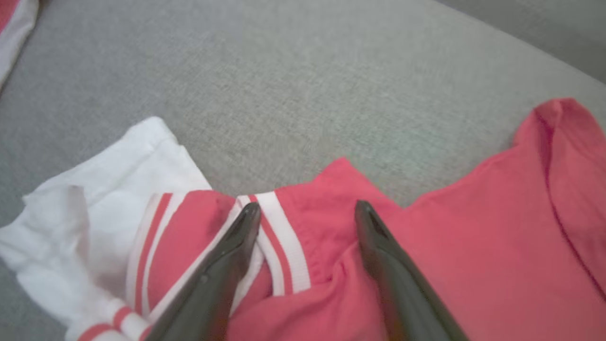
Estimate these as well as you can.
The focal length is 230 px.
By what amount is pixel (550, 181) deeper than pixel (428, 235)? 0.8 inches
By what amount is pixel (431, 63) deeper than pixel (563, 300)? 2.7 inches
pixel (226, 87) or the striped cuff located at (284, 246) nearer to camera the striped cuff located at (284, 246)
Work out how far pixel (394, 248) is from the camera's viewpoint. 3.0 inches
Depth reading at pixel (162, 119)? 5.5 inches
